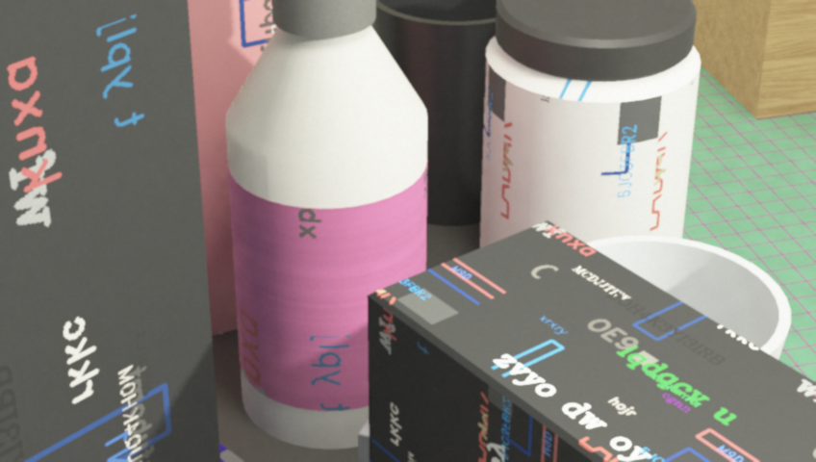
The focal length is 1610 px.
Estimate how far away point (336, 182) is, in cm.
46.0
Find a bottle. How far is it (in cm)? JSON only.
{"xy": [320, 215], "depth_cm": 46.5}
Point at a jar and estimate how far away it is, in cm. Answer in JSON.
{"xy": [589, 117], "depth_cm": 52.9}
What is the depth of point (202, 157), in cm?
52.6
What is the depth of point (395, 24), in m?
0.58
